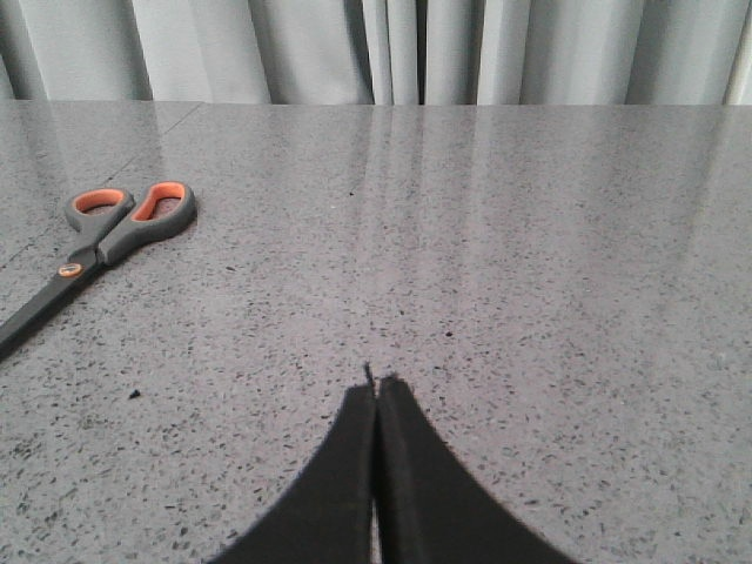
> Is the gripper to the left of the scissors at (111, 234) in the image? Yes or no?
no
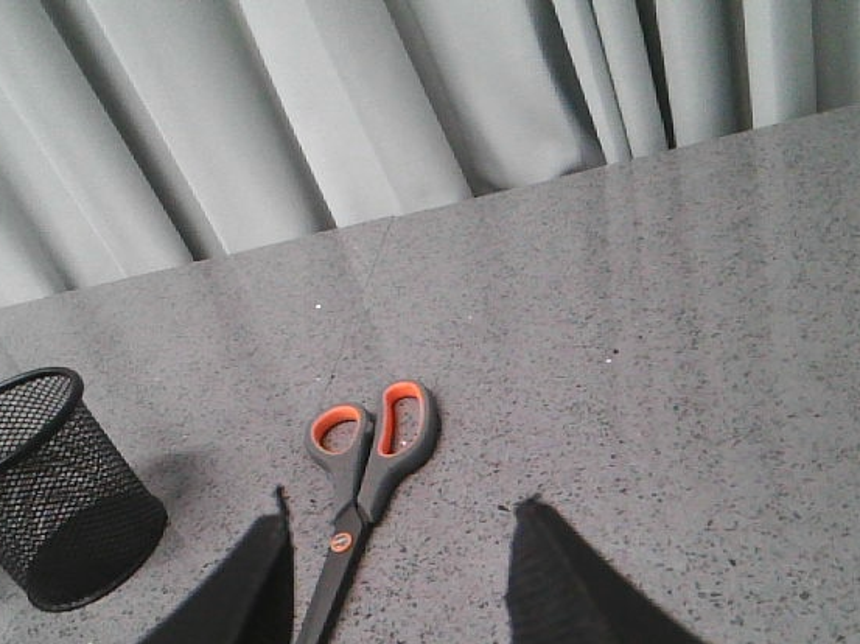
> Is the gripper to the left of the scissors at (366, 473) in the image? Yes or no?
no
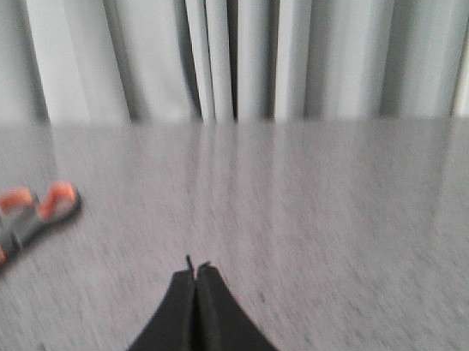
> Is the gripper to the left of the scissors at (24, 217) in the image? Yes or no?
no
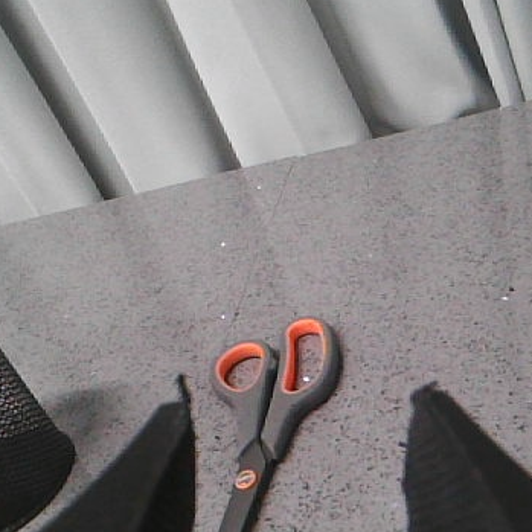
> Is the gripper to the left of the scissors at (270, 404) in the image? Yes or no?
no
